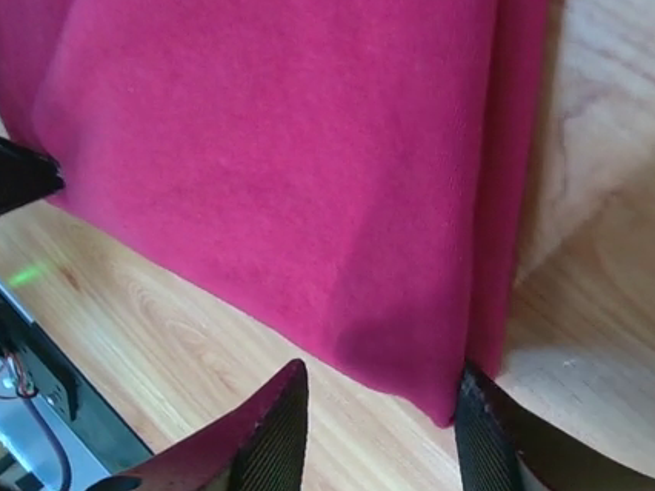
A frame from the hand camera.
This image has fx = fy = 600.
[request] What distance is the point at (200, 365) from the camera at? Tell me briefly.
[reply] Maybe 11 inches.
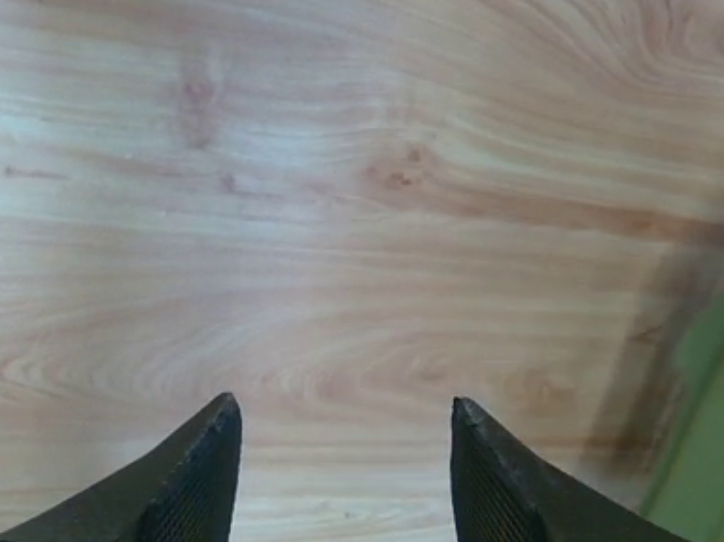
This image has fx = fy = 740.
[request] What distance is the point at (212, 287) from the camera at? Tell me briefly.
[reply] Maybe 12 inches.
